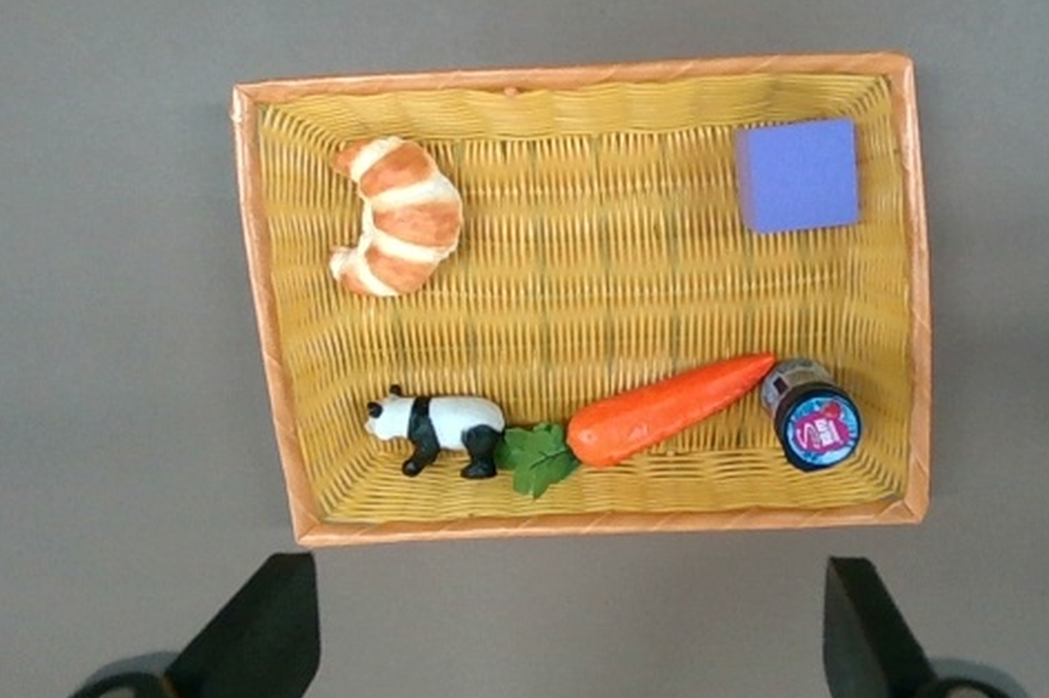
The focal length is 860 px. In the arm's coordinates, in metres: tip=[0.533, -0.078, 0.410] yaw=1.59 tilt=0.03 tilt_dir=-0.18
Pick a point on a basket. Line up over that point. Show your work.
Basket: at (605, 272)
Spot straight below the gripper: (613, 307)
Offset right in the picture ≈ -0.005 m
Offset up in the picture ≈ 0.024 m
Picture right, in the arm's axes = (cos(yaw), sin(yaw)) = (cos(1.59), sin(1.59)) = (-0.019, 1.000)
Picture up, in the arm's axes = (-sin(yaw), cos(yaw)) = (-1.000, -0.019)
Move = offset right × picture right + offset up × picture up = -0.005 × (-0.019, 1.000) + 0.024 × (-1.000, -0.019) = (-0.024, -0.005) m
Goal = tip + move = (0.533, -0.078) + (-0.024, -0.005) = (0.509, -0.083) m
Distance to move = √((-0.024)² + (-0.005)²) = 0.025 m
Lined up to begin with (within 0.02 m)? 0.025 ≥ 0.02, so no
